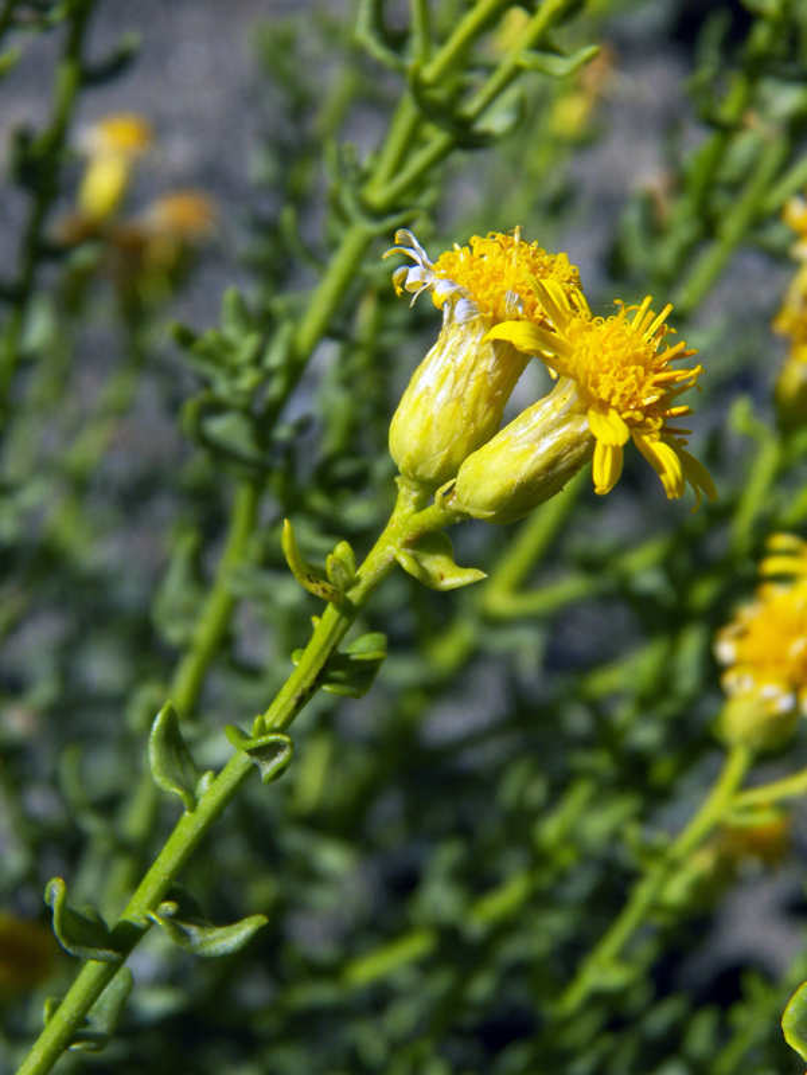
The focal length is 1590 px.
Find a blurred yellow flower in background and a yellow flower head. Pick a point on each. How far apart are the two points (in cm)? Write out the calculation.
Blurred yellow flower in background: pixel (110, 163), depth ≈ 18.3 cm
Yellow flower head: pixel (467, 347), depth ≈ 8.1 cm
Gap across the image ≈ 5.0 cm
Depth gap = 18.3 - 8.1 = 10.2 cm
Straight-line distance = √(gap across the image² + depth gap²) = √(5.0² + 10.2²) = 11.4 cm
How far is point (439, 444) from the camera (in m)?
0.079
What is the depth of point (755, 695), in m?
0.114
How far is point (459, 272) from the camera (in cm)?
8.3
